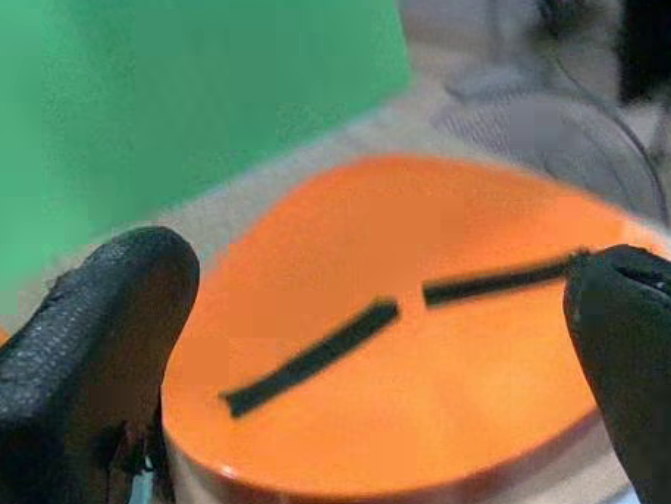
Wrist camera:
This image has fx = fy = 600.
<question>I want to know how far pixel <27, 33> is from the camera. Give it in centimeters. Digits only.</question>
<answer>36.3</answer>
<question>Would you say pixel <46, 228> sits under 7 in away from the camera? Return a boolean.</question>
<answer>False</answer>
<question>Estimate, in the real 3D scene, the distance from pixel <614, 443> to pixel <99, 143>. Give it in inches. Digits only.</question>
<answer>15.9</answer>
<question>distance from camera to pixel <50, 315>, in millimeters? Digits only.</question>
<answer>70</answer>
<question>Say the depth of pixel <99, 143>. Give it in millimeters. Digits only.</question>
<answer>418</answer>
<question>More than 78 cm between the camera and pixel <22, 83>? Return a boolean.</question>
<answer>False</answer>
